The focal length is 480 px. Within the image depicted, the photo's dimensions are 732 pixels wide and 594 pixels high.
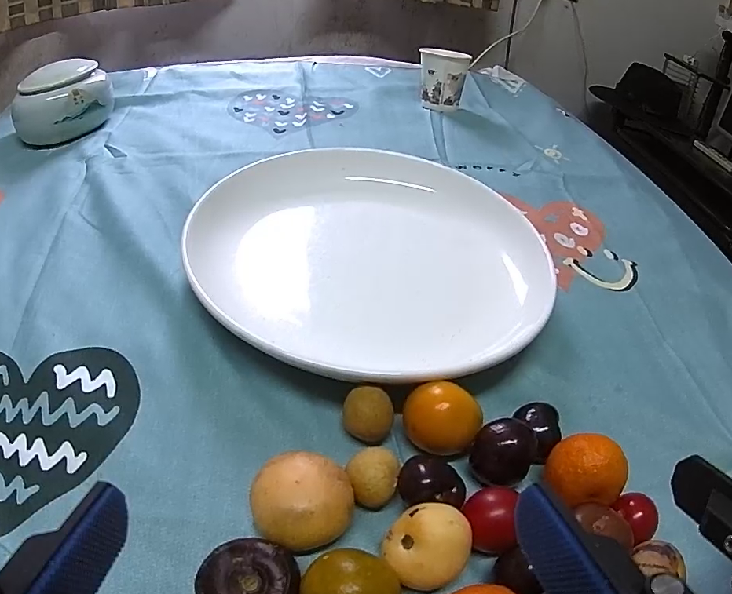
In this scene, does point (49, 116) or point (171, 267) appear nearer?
point (171, 267)

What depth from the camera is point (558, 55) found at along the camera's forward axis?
1239 millimetres

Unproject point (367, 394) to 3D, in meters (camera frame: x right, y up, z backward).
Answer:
(0.001, -0.047, -0.232)

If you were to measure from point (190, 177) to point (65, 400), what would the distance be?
26.1 centimetres

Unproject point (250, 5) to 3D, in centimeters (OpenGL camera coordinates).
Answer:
(-26.8, 74.2, -103.2)

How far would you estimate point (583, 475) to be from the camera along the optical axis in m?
0.200

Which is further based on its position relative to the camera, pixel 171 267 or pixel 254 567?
pixel 171 267

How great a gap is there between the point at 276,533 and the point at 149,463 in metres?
0.078

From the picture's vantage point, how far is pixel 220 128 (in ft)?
1.704

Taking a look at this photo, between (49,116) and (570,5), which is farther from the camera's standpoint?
(570,5)

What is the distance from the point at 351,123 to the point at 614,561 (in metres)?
0.551

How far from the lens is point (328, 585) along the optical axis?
15.5 cm

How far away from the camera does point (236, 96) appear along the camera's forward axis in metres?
0.595

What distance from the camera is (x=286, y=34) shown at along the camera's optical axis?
1103 millimetres

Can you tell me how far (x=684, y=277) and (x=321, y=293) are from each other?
0.345 meters

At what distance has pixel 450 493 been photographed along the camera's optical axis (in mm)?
199

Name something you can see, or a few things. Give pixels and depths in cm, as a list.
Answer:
- white plate (371, 258): 34.6 cm
- lidded ceramic jar (63, 101): 44.6 cm
- paper cup (444, 78): 59.7 cm

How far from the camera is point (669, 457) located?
0.811ft
